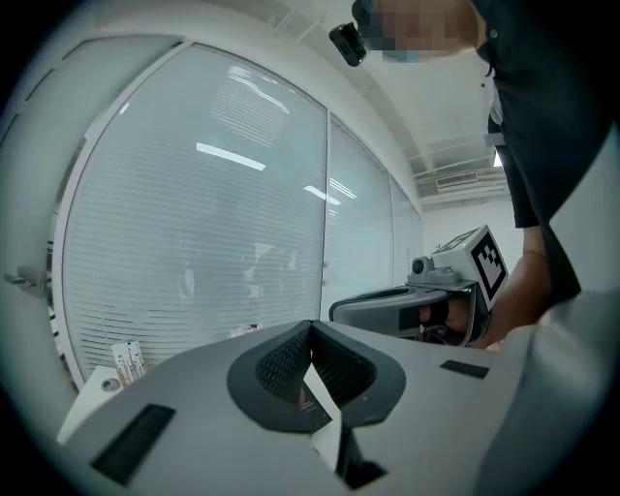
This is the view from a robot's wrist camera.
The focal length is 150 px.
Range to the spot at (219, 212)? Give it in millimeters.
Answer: 473
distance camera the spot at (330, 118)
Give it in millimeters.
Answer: 908
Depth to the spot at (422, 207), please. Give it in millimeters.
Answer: 2809
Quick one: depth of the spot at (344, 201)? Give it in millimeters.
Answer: 914
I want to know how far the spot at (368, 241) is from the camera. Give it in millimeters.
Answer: 1087
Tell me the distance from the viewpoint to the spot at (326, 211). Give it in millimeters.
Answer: 801
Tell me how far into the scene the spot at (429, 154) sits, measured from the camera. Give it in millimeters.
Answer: 1979
